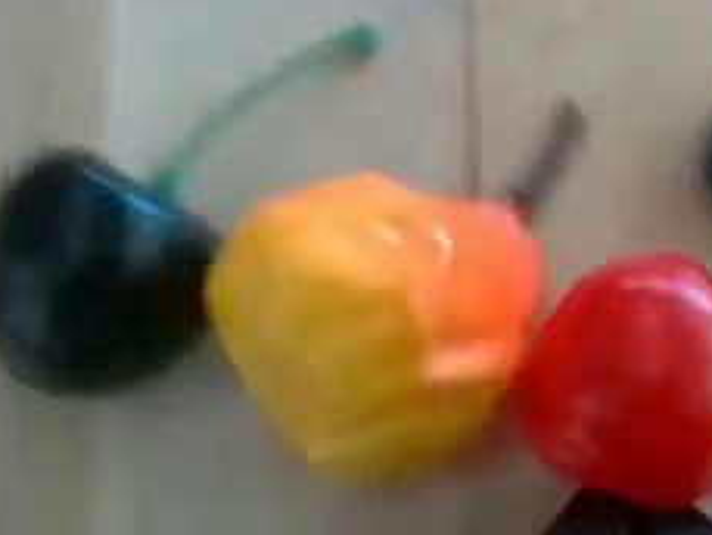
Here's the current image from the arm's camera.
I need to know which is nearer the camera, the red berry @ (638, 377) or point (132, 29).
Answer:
The red berry @ (638, 377).
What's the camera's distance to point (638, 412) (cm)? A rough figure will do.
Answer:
~10 cm.
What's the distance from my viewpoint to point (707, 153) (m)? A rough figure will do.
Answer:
~0.12 m.
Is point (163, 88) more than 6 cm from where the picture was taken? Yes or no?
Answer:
Yes.
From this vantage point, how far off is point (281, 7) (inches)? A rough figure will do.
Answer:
~5 in.
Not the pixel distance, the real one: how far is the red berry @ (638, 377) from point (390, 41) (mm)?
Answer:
~56 mm.
